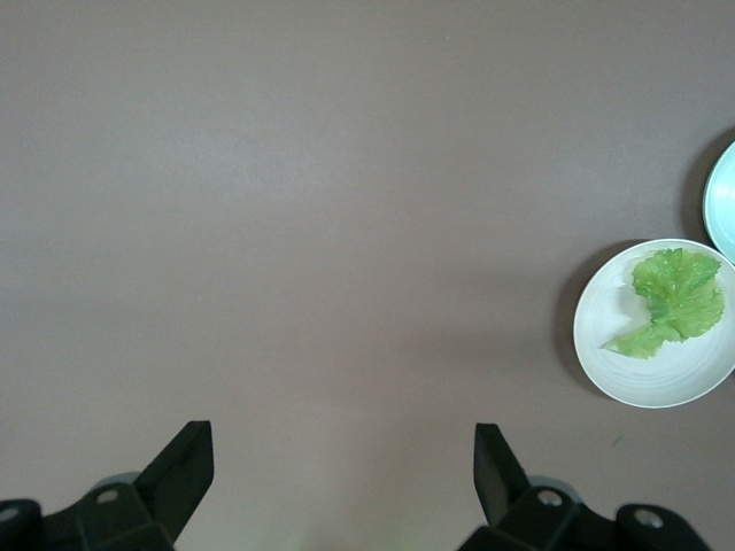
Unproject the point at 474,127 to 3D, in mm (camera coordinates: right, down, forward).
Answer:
(133, -195, 568)

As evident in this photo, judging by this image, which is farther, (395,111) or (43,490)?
(43,490)

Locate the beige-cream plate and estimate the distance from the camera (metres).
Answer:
[655, 373], 0.598 metres

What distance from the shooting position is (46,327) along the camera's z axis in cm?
63.2

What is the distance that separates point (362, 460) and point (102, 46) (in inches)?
25.97

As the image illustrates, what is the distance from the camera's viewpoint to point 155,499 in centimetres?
11.4

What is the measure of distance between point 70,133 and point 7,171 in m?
0.10

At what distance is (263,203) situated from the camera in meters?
0.59

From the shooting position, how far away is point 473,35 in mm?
551

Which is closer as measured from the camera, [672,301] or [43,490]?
[672,301]

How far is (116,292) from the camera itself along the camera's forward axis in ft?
2.03

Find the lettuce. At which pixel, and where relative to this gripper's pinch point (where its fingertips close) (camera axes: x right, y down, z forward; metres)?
(678, 301), offset (0.409, -0.035, 0.409)

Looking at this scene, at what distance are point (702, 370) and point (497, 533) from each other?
2.141ft

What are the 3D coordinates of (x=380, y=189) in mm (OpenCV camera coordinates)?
(12, -119, 584)

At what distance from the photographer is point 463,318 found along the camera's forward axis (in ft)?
1.99

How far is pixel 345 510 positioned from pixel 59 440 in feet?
1.44

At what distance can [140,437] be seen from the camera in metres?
0.65

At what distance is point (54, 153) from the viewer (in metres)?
0.59

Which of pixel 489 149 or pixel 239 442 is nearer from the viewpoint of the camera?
pixel 489 149
